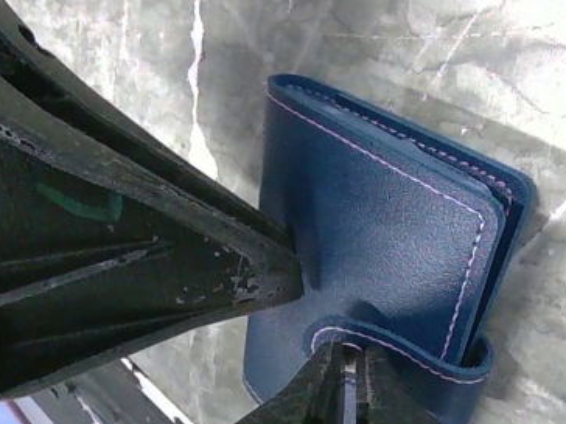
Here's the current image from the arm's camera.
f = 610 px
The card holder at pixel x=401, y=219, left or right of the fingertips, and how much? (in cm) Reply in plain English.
The TCP must translate sideways to align with the card holder at pixel x=401, y=219, by 0.9 centimetres to the right.
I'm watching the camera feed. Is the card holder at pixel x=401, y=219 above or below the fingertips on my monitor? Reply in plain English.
The card holder at pixel x=401, y=219 appears above the fingertips in the photo.
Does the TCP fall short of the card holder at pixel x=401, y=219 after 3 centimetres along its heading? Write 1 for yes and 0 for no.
0
